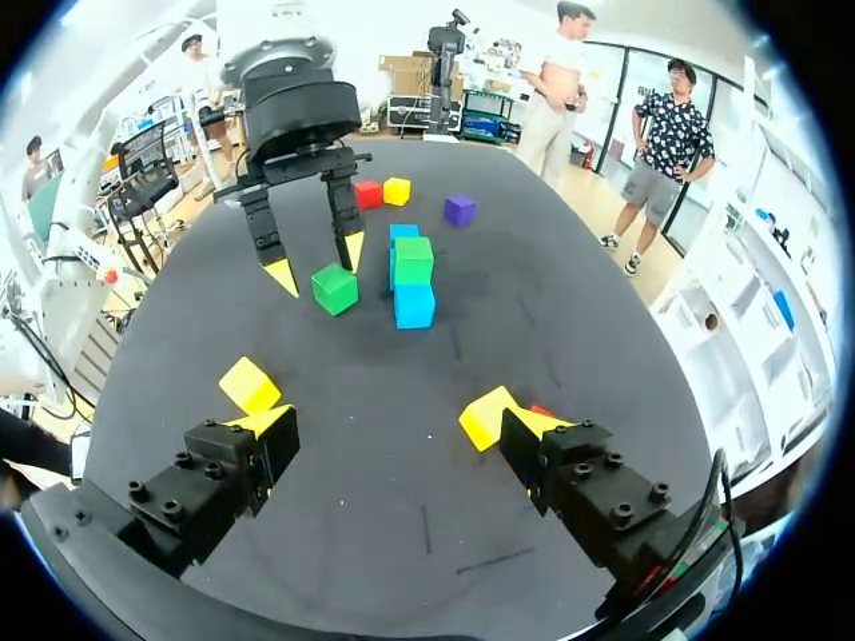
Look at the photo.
**How wide does the blue cube @ (414, 299) measure?
a) 3.2 cm
b) 0.7 cm
c) 1.5 cm**
a

**Next, the distance between the yellow cube @ (245, 383) and the green cube @ (334, 283).
a) 37.4 cm
b) 11.2 cm
c) 20.5 cm**
b

**How much is the distance from the blue cube @ (414, 299) to the purple cube @ (461, 206)?
a) 18.2 cm
b) 10.3 cm**
a

